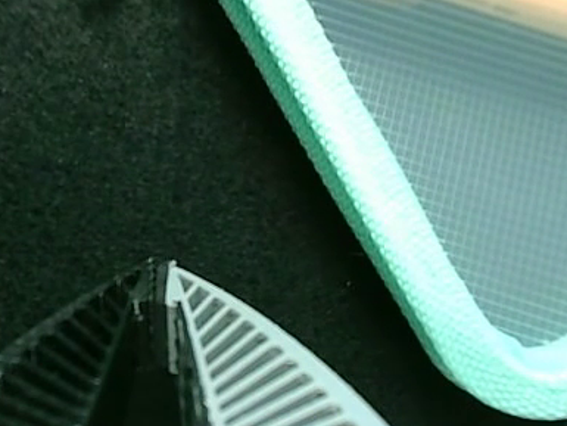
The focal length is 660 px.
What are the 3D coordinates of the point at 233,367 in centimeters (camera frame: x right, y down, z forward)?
(-0.8, 2.4, 10.2)

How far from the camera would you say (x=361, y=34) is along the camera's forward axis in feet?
0.50

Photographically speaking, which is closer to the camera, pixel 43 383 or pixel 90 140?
pixel 43 383

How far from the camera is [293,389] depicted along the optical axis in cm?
9.6

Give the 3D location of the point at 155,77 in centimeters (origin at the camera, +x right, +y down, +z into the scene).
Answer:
(-3.0, -3.2, 15.4)

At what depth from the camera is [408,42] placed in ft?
0.50

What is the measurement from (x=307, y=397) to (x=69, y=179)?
8.4 cm

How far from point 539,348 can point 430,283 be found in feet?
0.09

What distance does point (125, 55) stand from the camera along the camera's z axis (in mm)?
154

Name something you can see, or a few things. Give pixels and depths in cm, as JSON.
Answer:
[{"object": "pouch", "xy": [455, 127], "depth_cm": 15.2}]

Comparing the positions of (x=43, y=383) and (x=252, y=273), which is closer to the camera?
(x=43, y=383)

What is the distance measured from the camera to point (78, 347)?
107 mm

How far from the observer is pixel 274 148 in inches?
6.06

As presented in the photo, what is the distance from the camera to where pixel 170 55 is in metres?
0.15

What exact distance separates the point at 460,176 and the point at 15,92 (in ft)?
0.34

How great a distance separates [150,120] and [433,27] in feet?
0.22

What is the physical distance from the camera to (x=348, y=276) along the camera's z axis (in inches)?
6.00
